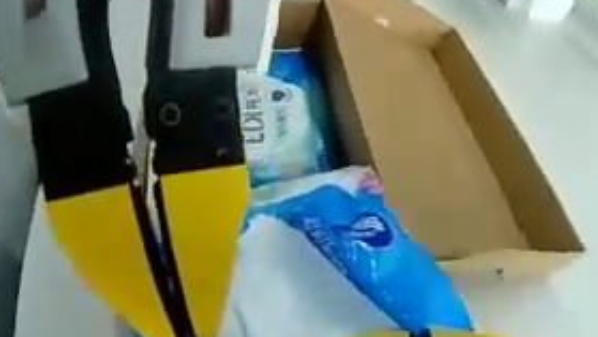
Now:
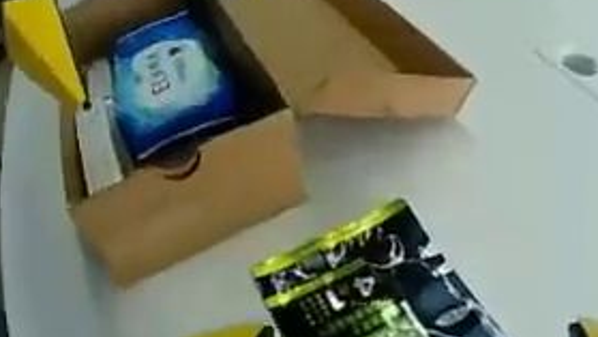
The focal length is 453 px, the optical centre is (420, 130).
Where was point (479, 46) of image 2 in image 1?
[590, 194]
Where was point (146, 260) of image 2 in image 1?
hidden
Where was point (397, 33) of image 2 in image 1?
[519, 165]
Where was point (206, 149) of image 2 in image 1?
hidden
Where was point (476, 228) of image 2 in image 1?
out of view
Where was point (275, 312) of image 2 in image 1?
out of view
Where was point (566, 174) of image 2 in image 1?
out of view
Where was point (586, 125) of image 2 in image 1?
out of view
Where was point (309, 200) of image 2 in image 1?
hidden
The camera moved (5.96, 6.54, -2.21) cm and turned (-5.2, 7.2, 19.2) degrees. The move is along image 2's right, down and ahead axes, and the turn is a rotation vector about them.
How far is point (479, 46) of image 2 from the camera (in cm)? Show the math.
Match in image 1: (590, 194)
Lens distortion: too large to triangulate
Depth ≈ 48.2 cm
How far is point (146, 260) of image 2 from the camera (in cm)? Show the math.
Match in image 1: hidden, so can't triangulate
Depth ≈ 25.4 cm
